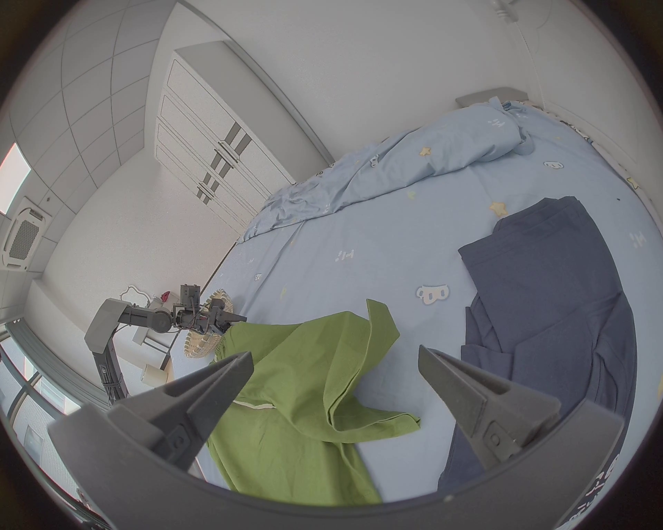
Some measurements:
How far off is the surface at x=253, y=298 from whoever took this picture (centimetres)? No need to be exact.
Around 57 cm.
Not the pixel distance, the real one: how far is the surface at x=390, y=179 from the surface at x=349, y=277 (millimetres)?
Around 322 mm.
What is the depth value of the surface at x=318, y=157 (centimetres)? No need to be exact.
Around 147 cm.
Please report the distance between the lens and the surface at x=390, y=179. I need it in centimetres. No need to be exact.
Around 47 cm.
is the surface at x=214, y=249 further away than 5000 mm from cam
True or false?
False.
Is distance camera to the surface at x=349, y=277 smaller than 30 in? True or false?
True.
